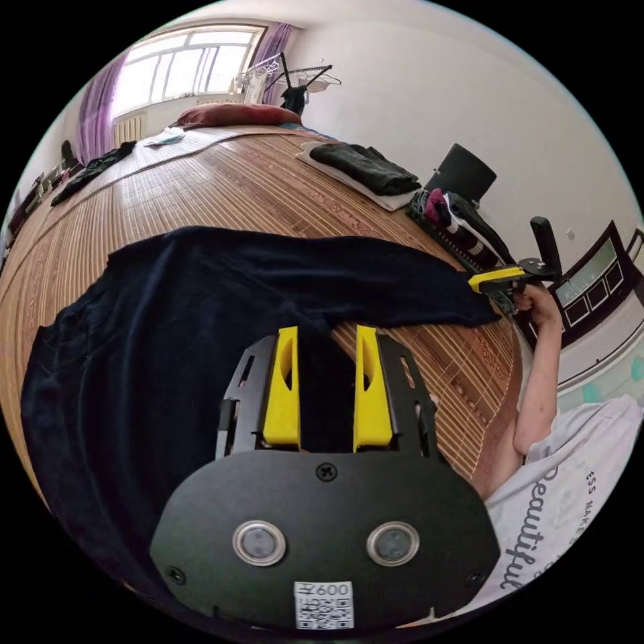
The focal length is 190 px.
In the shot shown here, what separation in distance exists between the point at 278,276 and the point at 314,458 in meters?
0.239

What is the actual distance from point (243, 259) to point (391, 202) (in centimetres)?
46.6

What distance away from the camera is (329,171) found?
44.6 cm

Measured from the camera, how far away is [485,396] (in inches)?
10.78

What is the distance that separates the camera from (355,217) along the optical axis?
366 mm

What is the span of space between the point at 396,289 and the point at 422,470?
0.973ft

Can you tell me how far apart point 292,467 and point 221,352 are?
18.0 centimetres

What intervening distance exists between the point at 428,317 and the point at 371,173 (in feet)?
1.367

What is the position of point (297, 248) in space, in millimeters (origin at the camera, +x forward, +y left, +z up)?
(285, 42, 126)

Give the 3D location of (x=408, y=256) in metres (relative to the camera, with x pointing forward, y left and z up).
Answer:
(0.338, -0.170, 0.140)

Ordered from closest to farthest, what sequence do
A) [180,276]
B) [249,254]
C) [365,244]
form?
[180,276] → [249,254] → [365,244]

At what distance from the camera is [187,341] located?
0.183 metres

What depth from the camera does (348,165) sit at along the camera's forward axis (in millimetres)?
402

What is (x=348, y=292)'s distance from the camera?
0.278 metres

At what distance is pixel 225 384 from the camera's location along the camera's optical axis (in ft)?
0.587

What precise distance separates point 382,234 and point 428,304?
179mm

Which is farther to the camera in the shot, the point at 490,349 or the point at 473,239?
the point at 473,239

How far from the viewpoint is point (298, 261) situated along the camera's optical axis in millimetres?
275

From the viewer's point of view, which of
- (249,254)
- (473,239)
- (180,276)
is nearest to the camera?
(180,276)

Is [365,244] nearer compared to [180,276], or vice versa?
[180,276]

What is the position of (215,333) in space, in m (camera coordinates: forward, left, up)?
(0.199, 0.126, -0.007)

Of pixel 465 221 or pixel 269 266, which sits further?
pixel 465 221

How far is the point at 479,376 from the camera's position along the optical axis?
0.284m
